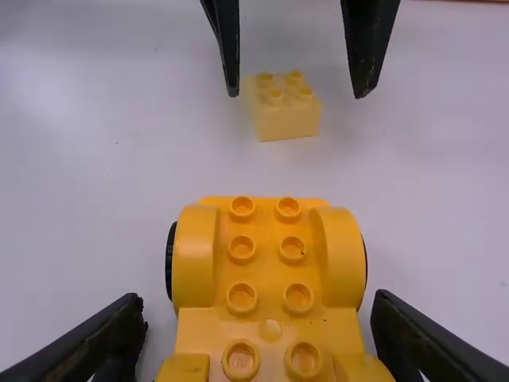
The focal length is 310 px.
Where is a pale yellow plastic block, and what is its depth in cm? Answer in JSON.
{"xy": [282, 119], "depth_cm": 16.2}
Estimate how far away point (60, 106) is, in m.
0.18
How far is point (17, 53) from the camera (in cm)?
22.2
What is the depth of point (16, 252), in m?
0.12
